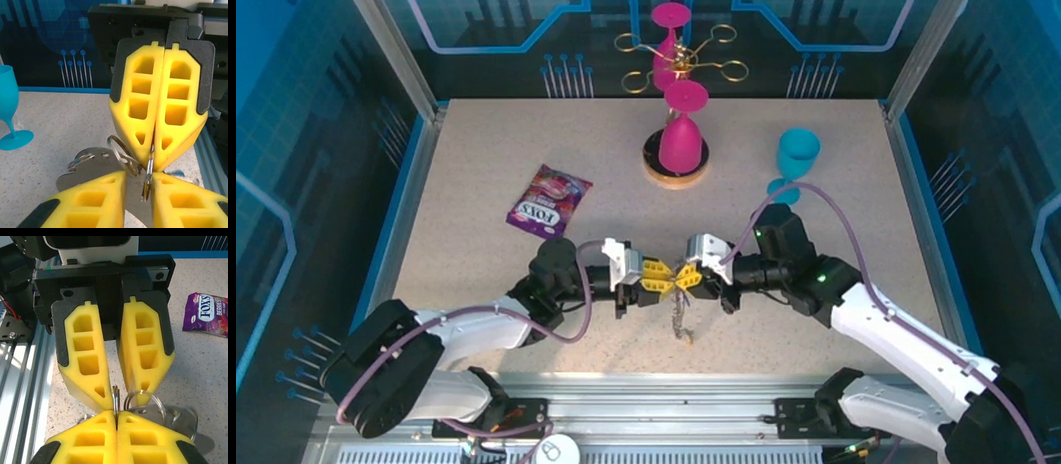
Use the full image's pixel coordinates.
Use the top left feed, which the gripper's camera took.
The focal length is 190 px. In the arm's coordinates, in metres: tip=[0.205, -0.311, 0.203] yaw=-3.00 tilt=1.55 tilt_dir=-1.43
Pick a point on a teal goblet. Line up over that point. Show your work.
Teal goblet: pixel (3, 95)
Going straight down, the gripper lands at: (138, 181)
Offset right in the image ≈ -0.256 m
Offset up in the image ≈ 0.251 m
Image right, in the arm's axes = (cos(yaw), sin(yaw)) = (cos(-3.00), sin(-3.00)) = (-0.990, -0.141)
Image up, in the arm's axes = (-sin(yaw), cos(yaw)) = (0.141, -0.990)
Move = offset right * image right + offset up * image up = -0.256 * (-0.990, -0.141) + 0.251 * (0.141, -0.990) = (0.289, -0.212) m
Target = tip + move = (0.205, -0.311) + (0.289, -0.212) = (0.494, -0.523) m
Distance to move = sqrt(0.289^2 + (-0.212)^2) = 0.358 m
Lined up already (within 0.02 m)? 0.358 >= 0.02, so no
